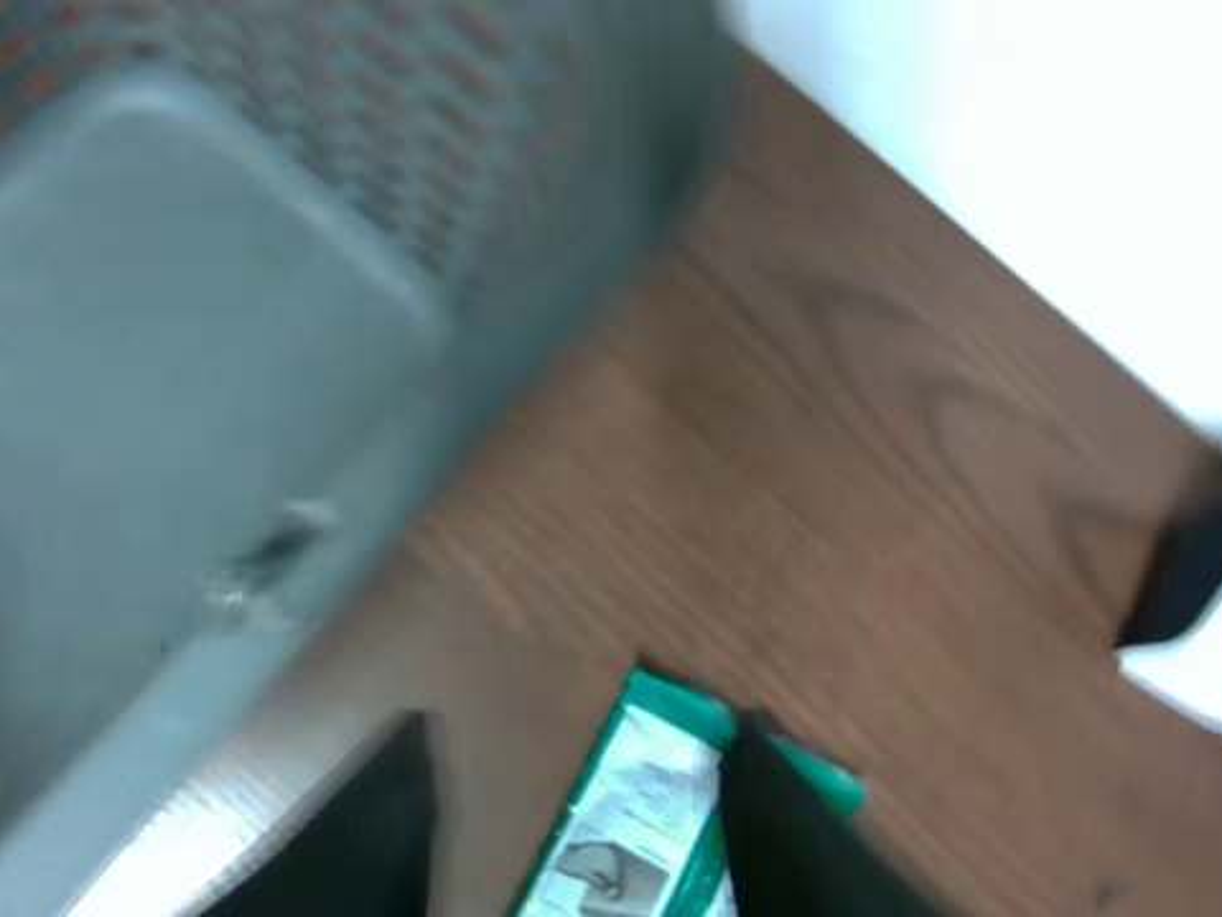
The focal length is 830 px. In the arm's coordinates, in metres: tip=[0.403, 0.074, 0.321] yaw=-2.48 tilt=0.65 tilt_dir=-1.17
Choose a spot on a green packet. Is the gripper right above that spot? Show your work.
Green packet: at (632, 864)
Spot straight below the gripper: (442, 634)
Offset right in the picture ≈ 0.093 m
Offset up in the picture ≈ -0.108 m
Picture right, in the arm's axes = (cos(yaw), sin(yaw)) = (cos(-2.48), sin(-2.48)) = (-0.789, -0.614)
Picture up, in the arm's axes = (-sin(yaw), cos(yaw)) = (0.614, -0.789)
Move = offset right · picture right + offset up · picture up = 0.093 · (-0.789, -0.614) + (-0.108) · (0.614, -0.789) = (-0.140, 0.028) m
Target = tip + move = (0.403, 0.074) + (-0.140, 0.028) = (0.263, 0.102) m
Length of the move = √((-0.140)² + 0.028²) = 0.143 m
Lined up (within 0.02 m)? 0.143 ≥ 0.02, so no
